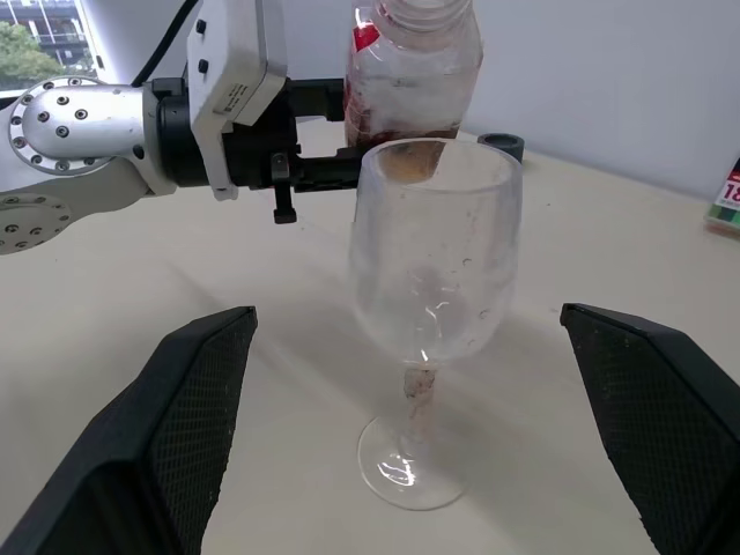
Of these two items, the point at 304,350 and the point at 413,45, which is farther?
the point at 304,350

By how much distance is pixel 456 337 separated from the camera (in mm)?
189

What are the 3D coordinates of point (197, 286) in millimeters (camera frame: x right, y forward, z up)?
(-151, 408, -8)

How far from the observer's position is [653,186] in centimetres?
58.6

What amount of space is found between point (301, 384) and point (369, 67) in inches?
7.97

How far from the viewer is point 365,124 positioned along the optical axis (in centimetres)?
22.4

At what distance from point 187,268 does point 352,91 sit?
0.283m

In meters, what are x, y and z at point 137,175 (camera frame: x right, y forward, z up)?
(-0.123, 0.244, 0.055)

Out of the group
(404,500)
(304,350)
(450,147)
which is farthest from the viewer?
(304,350)

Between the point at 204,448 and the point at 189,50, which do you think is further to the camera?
the point at 189,50

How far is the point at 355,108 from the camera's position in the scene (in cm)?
22.1

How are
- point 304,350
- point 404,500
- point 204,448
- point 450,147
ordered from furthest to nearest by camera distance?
point 304,350
point 404,500
point 450,147
point 204,448

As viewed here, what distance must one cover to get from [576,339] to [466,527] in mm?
171

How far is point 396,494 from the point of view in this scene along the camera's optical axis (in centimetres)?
24.1

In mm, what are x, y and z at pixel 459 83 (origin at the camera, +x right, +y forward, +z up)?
(43, 205, 88)

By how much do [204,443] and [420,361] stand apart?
136 millimetres

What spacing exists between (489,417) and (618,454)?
0.210 m

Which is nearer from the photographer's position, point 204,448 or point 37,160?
point 204,448

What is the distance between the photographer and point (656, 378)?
0.234ft

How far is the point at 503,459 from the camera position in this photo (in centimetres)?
25.8

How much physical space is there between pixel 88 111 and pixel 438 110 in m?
0.174

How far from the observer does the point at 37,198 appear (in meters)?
0.226

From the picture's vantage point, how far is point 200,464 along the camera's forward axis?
0.070 m
